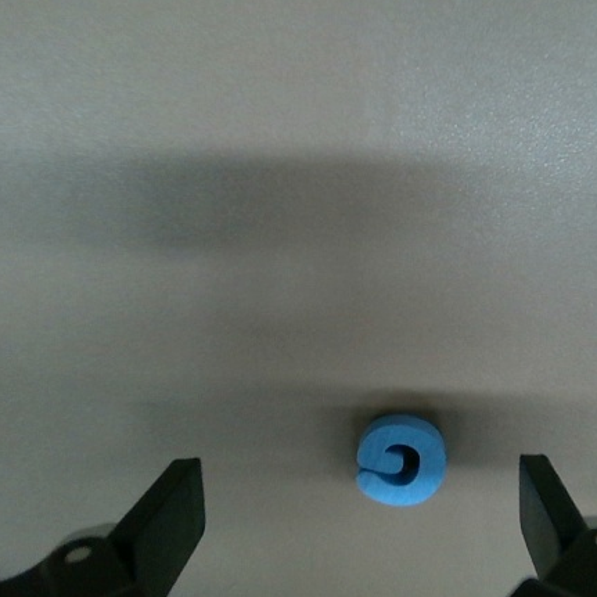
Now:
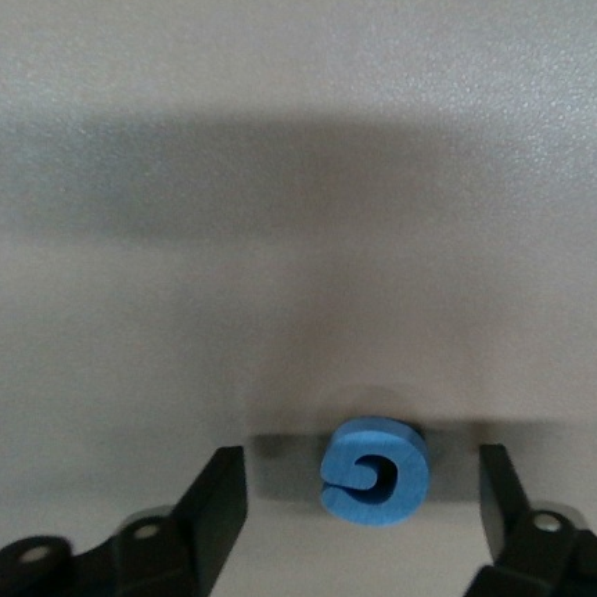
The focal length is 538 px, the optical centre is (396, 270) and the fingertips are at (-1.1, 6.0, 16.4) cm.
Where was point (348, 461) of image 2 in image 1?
[379, 450]
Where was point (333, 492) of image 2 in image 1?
[366, 476]
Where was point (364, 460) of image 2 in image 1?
[393, 449]
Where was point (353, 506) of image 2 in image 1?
[383, 487]
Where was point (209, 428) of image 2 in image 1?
[236, 408]
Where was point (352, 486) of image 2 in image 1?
[383, 471]
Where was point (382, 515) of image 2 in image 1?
[407, 496]
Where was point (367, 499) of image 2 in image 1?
[395, 481]
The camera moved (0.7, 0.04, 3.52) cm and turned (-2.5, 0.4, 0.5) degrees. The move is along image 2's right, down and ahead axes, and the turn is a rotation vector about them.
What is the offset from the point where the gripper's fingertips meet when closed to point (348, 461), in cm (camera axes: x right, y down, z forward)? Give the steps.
Match in image 1: (379, 450)
Lens distortion: small
Corrected for the turn = (379, 450) rotated by (2.5, -0.4, -0.5) degrees = (377, 424)
Disparity in y = 424 − 461 = -37 px
Pixels from centre = 424 − 270 = 154 px
Depth = (focal length × move down − pixels from centre × move ahead) / disparity = (538 × 0.04 − 154 × 3.52) / (-37) = (21.52 − 542.08) / (-37) = -520.56 / (-37) = 14.1 cm
Right of the camera = (x − centre x) × depth / focal length = (348 − 396) × 14.1 / 538 = -1.3 cm
Down from the camera = (y − centre y) × depth / focal length = (461 − 270) × 14.1 / 538 = 5.0 cm
Offset = (right, down, depth) − fingertips = (-1.3, 5.0, 14.1) − (-1.1, 6.0, 16.4) = (-0.2, -1.0, -2.3) cm
Would the fingertips close on that exact spot? maybe
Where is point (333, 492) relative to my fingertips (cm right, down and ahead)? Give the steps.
Match in image 1: (366, 476)
Lens distortion: small
Corrected for the turn = (366, 476) rotated by (2.5, -0.4, -0.5) degrees = (364, 450)
Disparity in y = 450 − 492 = -42 px
Pixels from centre = 450 − 270 = 180 px
Depth = (focal length × move down − pixels from centre × move ahead) / disparity = (538 × 0.04 − 180 × 3.52) / (-42) = (21.52 − 633.6) / (-42) = -612.08 / (-42) = 14.6 cm
Right of the camera = (x − centre x) × depth / focal length = (333 − 396) × 14.6 / 538 = -1.7 cm
Down from the camera = (y − centre y) × depth / focal length = (492 − 270) × 14.6 / 538 = 6.0 cm
Offset = (right, down, depth) − fingertips = (-1.7, 6.0, 14.6) − (-1.1, 6.0, 16.4) = (-0.6, 0.0, -1.8) cm
Would the fingertips close on that exact spot? yes
